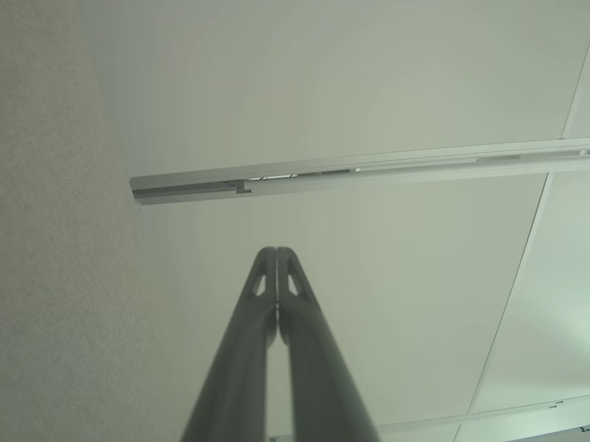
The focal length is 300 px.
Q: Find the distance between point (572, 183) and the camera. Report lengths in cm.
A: 70.4 centimetres
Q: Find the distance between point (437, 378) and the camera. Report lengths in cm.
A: 101.2 centimetres
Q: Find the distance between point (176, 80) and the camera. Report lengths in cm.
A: 53.9 centimetres
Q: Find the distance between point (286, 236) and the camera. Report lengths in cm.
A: 71.8 centimetres
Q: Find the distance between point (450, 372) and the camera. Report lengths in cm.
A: 100.2 centimetres
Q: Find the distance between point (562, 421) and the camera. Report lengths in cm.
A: 121.6 centimetres
